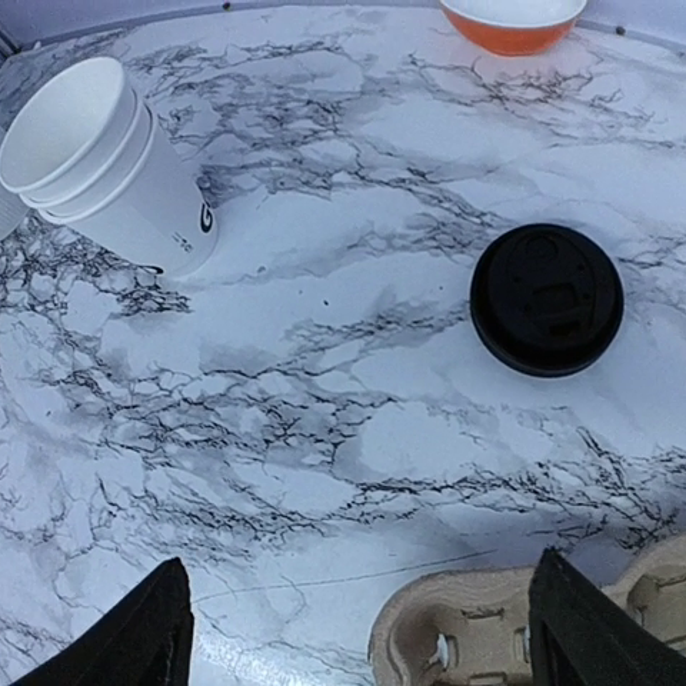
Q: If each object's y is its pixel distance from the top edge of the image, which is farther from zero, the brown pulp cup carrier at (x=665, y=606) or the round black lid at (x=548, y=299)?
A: the brown pulp cup carrier
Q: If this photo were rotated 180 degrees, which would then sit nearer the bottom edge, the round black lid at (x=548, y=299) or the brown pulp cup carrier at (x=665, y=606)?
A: the round black lid
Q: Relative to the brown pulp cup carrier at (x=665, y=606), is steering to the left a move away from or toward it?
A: away from
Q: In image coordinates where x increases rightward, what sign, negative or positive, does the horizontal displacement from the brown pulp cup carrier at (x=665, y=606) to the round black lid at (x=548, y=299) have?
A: negative
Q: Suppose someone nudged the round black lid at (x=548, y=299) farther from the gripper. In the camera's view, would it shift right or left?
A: right
